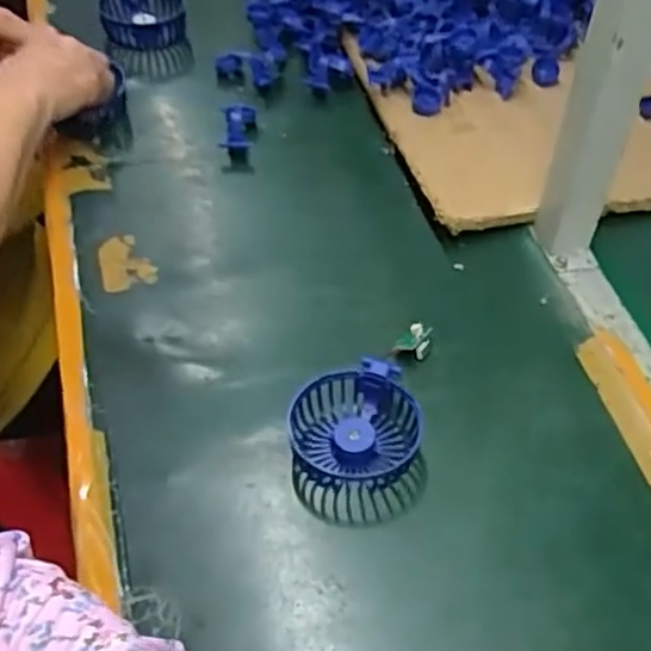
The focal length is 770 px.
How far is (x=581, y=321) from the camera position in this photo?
612mm

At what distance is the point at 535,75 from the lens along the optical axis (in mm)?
819

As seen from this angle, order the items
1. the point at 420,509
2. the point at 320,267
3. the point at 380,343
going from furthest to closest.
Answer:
the point at 320,267 → the point at 380,343 → the point at 420,509

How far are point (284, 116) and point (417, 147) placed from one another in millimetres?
143

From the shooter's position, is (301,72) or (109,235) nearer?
(109,235)

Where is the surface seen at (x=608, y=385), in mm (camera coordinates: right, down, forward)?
(211, 46, 558)

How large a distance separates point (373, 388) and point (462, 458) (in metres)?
0.08

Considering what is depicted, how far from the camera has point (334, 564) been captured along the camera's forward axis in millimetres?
466

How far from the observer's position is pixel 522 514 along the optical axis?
0.49 metres

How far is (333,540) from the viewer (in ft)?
1.58

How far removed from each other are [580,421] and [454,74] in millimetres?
388

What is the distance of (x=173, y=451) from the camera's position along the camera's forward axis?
0.53 meters

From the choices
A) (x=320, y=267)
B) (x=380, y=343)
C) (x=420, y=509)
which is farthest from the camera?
(x=320, y=267)

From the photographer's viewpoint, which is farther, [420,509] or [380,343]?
[380,343]

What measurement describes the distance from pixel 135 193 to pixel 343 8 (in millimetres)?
314

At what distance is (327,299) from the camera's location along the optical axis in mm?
638

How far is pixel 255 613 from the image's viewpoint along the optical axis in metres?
0.44

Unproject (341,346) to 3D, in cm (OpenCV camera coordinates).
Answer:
(1.4, 1.9, 59.8)

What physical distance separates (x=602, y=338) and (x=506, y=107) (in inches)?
11.66

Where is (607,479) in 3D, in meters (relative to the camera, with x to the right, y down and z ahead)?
(0.193, 0.106, 0.504)

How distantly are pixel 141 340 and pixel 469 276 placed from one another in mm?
268

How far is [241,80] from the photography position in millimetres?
838

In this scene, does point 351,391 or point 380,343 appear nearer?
point 351,391
